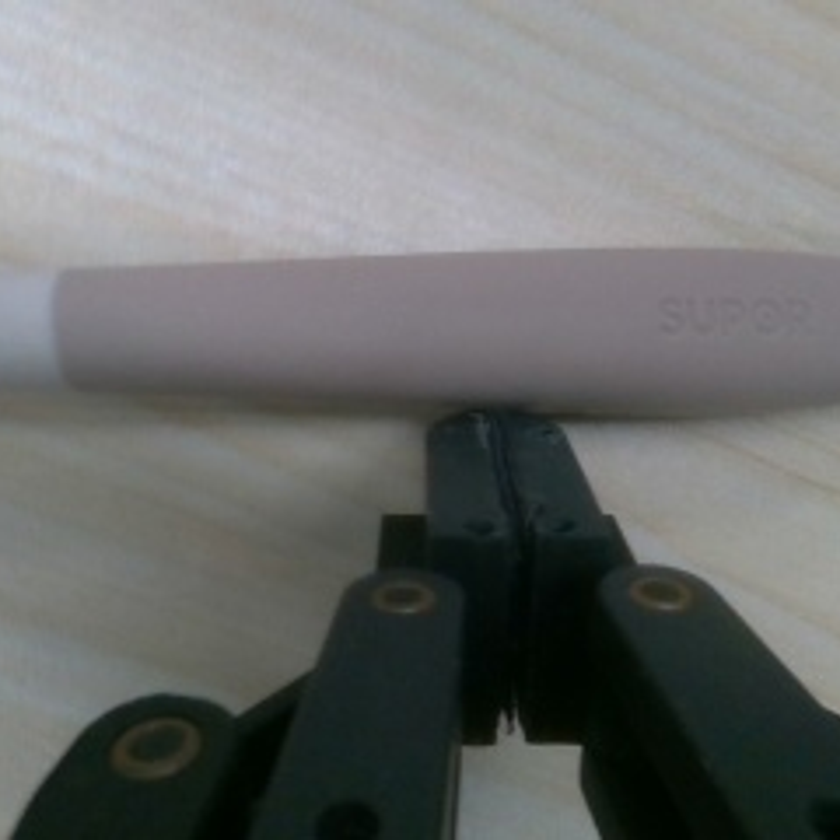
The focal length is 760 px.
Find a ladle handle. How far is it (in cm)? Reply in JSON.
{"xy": [467, 327], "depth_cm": 9.1}
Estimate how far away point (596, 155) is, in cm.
12.0
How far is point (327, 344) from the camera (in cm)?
10.2
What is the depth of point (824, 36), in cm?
12.6
